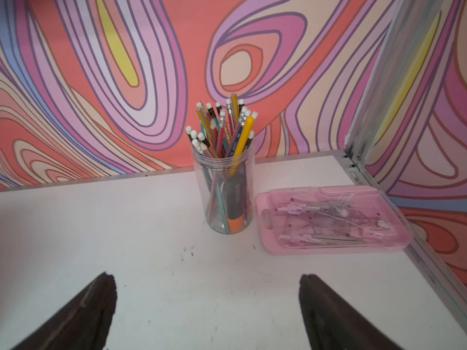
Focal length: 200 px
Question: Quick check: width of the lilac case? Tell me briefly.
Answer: Around 109 mm, I'd say.

